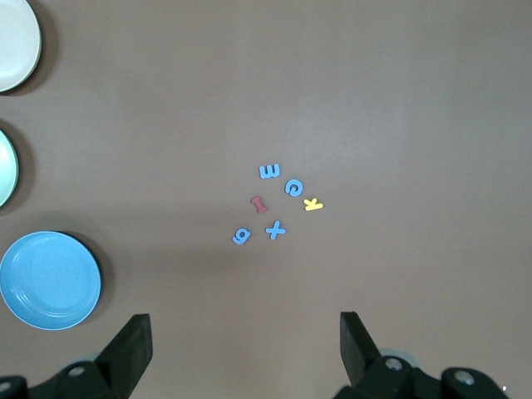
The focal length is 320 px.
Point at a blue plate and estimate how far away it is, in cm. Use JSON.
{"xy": [51, 282], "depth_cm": 63.4}
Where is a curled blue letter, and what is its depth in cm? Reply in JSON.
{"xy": [243, 233], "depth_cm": 62.1}
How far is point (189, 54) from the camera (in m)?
0.59
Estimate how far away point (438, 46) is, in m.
0.58
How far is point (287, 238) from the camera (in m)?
0.62
